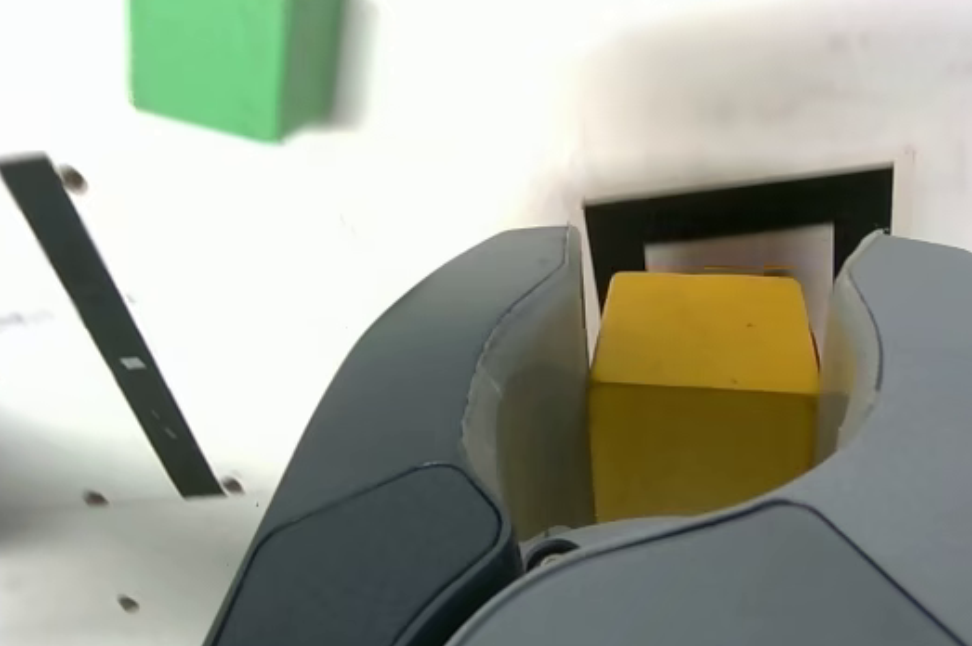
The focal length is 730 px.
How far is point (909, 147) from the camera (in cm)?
22.1
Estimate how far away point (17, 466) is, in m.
0.30
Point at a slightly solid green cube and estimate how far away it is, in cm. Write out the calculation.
Position in the image: (236, 30)
Endpoints: (131, 29), (339, 54)
Apparent size = √((339 - 131)² + (54 - 29)²) = 209 px
Actual size ≈ 5.5 cm
Distance = focal length · actual size / apparent size = 730 · 5.5 / 209 = 19.2 cm
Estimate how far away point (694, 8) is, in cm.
20.5
